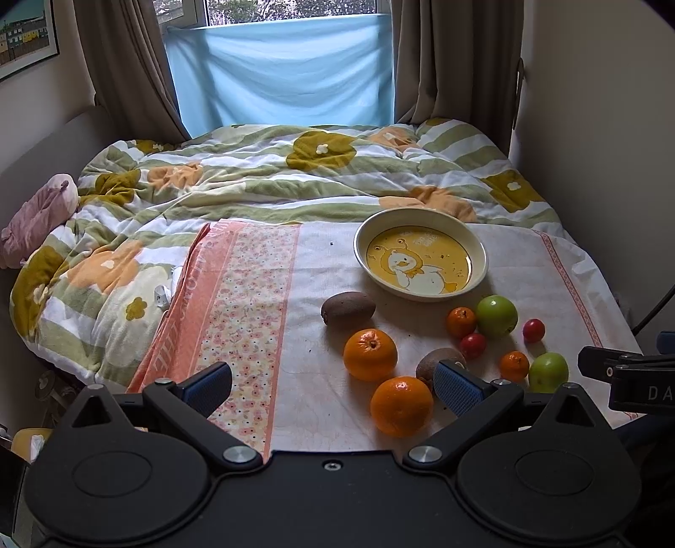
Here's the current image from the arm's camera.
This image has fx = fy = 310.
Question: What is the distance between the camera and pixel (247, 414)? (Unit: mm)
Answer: 318 mm.

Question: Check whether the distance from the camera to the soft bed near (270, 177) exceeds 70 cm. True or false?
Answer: True.

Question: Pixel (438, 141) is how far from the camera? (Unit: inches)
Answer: The camera is 44.5 in from pixel (438, 141).

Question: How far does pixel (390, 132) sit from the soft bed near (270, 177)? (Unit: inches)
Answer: My estimate is 22.7 in.

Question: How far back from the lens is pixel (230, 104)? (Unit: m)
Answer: Its depth is about 1.398 m.

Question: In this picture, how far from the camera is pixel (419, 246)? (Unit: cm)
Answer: Around 47.8 cm.

